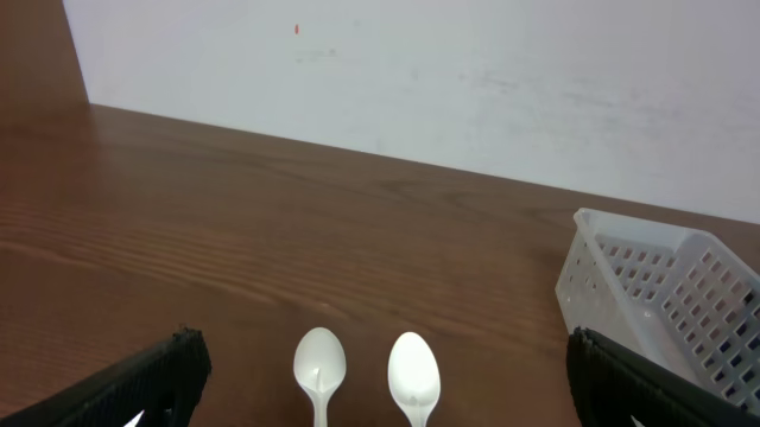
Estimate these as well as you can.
Moving forward 600 millimeters along where it's aimed, does the hand stay short of the white basket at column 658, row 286? Yes or no? no
Relative to the claw's center line in the wrist camera, how far up or down is the white spoon at column 321, row 356? Tell me briefly. About 144 millimeters down.
After going 90 millimeters forward, am I still short of the white spoon at column 321, row 356? Yes or no? yes
You're trying to reach the white spoon at column 321, row 356. Move left or right? Tell me briefly. That's left.
